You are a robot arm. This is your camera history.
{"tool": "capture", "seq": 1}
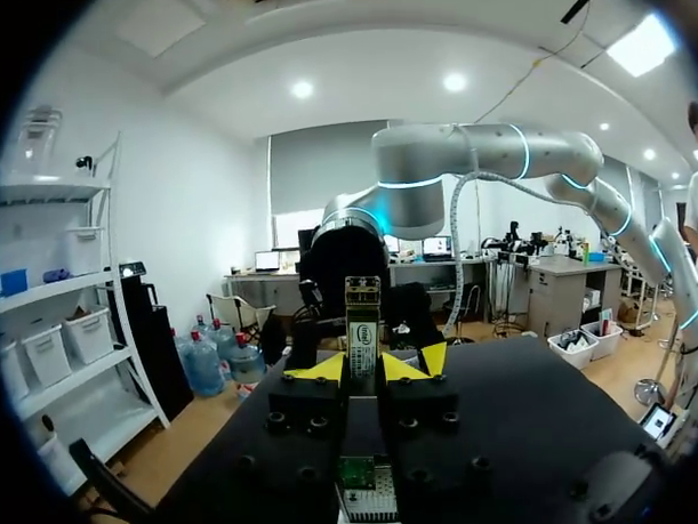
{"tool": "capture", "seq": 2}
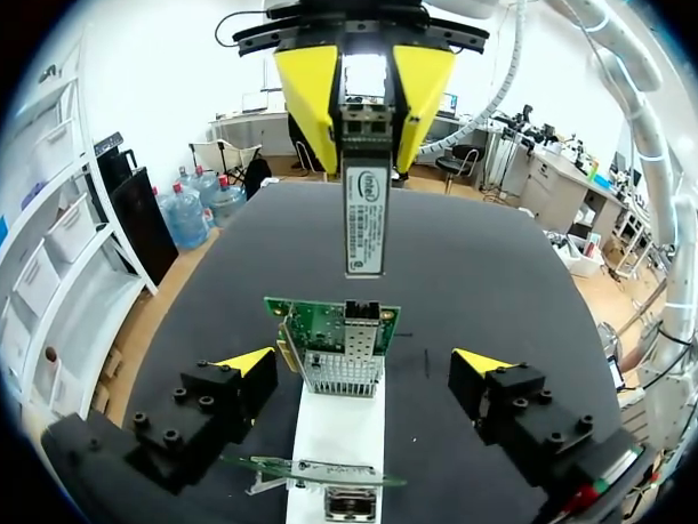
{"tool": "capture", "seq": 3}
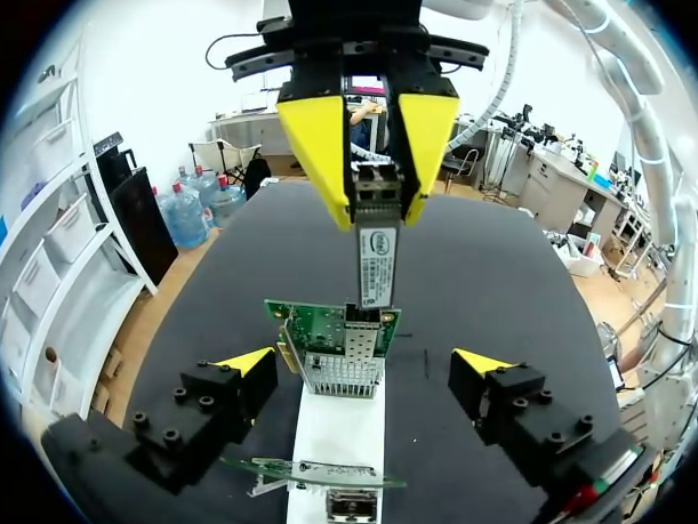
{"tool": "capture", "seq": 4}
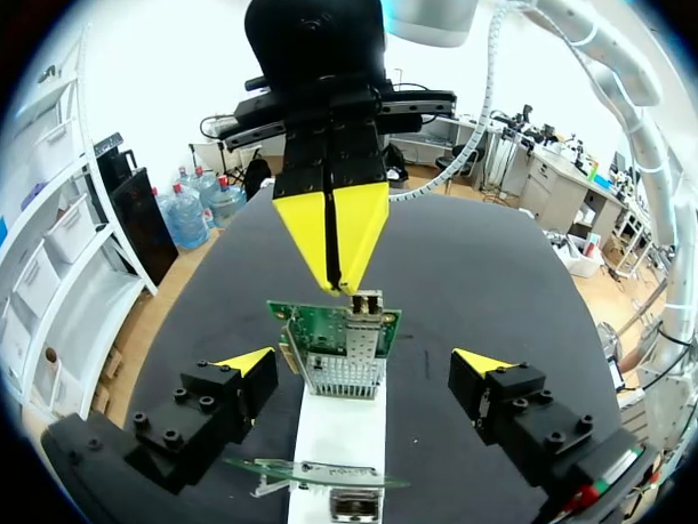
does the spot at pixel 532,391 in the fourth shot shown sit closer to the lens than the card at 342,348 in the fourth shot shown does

yes

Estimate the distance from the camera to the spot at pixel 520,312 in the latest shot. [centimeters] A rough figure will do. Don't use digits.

twenty-eight centimetres

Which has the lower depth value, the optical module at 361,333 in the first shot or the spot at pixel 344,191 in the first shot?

the optical module at 361,333 in the first shot

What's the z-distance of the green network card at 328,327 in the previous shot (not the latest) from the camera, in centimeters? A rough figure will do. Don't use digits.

twelve centimetres

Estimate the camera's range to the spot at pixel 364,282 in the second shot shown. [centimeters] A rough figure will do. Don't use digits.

thirty-two centimetres

